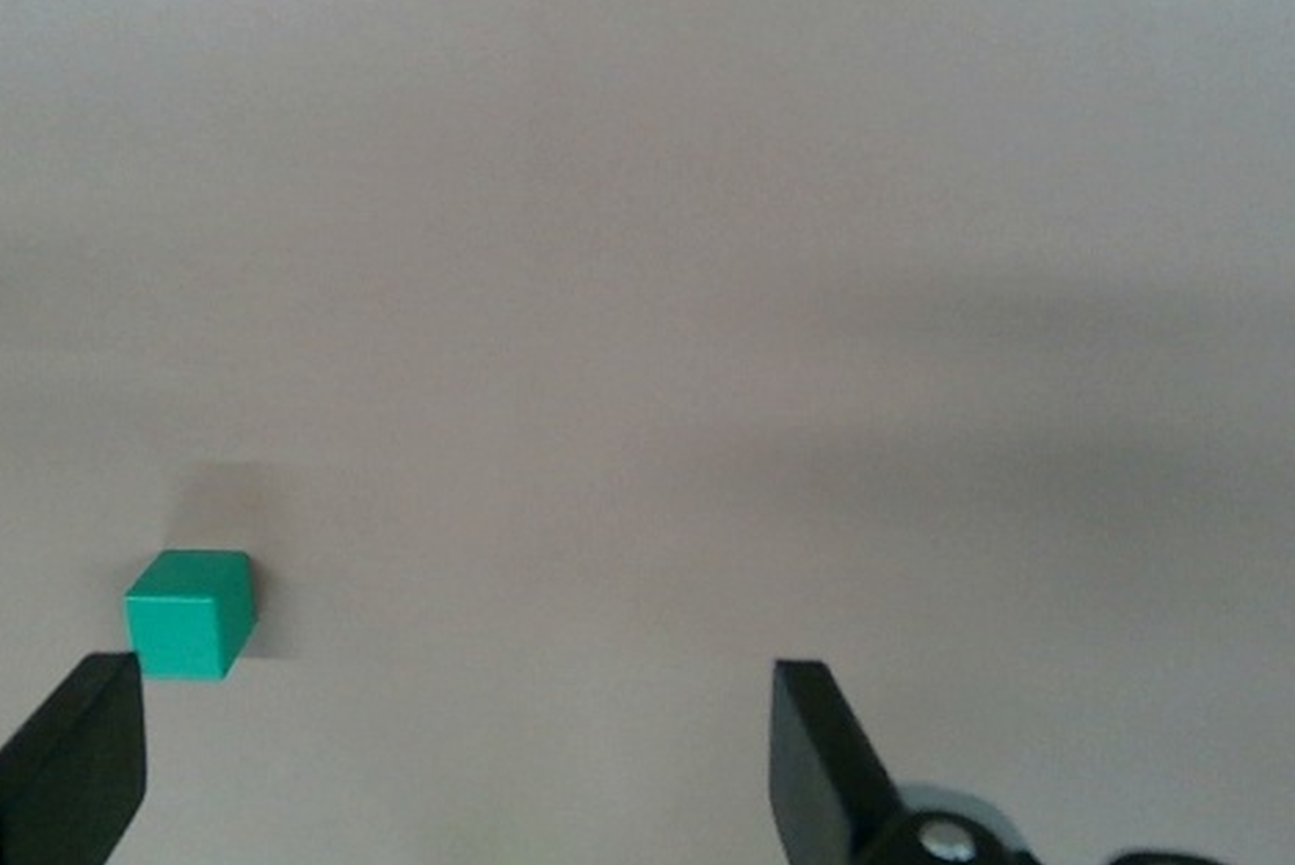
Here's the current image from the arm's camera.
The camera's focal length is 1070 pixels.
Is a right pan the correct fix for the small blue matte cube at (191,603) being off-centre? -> no
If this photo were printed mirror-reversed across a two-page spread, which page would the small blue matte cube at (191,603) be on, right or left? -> right
